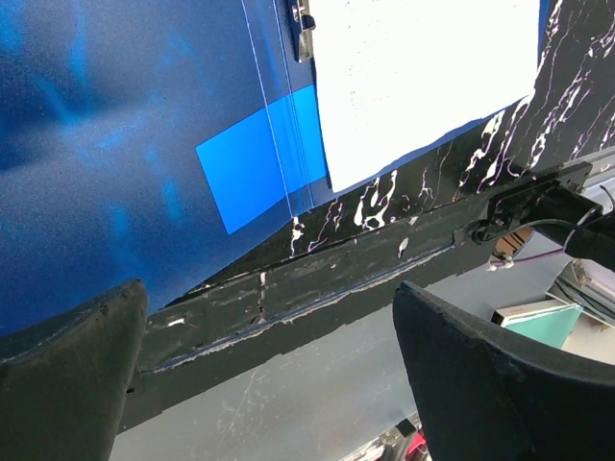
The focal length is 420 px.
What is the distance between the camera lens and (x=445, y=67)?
31.7 cm

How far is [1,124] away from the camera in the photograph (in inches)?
6.99

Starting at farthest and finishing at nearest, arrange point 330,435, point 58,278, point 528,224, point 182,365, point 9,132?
1. point 330,435
2. point 528,224
3. point 182,365
4. point 58,278
5. point 9,132

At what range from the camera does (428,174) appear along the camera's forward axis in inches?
15.38

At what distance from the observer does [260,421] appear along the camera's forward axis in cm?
47.4

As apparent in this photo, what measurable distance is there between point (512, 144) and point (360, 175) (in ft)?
0.710

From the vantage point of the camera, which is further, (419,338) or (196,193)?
(196,193)

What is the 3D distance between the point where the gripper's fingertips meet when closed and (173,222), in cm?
13.3

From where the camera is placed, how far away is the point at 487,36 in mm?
325

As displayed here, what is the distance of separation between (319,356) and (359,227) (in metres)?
0.174

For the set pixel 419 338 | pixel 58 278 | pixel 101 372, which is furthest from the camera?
pixel 58 278

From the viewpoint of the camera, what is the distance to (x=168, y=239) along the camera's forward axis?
0.864 feet

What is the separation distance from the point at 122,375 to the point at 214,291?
200 millimetres

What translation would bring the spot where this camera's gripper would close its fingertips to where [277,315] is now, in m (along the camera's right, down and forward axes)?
(-0.014, 0.059, 0.232)

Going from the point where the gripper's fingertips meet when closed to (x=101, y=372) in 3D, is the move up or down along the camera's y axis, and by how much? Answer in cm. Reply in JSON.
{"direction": "down", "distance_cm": 1.8}

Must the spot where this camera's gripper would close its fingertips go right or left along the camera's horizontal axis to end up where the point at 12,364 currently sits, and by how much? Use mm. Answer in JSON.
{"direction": "left", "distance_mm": 38}

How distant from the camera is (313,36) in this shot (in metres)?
0.243

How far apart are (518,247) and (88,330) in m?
0.626

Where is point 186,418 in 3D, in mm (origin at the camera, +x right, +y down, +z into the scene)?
(-117, 181, 390)

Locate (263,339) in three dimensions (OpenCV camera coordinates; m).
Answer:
(-0.041, 0.102, 0.386)

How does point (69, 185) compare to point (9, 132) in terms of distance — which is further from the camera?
point (69, 185)

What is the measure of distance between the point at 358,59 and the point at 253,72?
0.075 meters

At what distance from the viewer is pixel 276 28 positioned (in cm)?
22.9

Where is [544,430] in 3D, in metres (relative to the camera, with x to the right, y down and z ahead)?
(0.038, 0.032, 0.069)

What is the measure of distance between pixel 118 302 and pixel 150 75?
0.134 m

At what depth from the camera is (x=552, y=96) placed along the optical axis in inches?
17.28
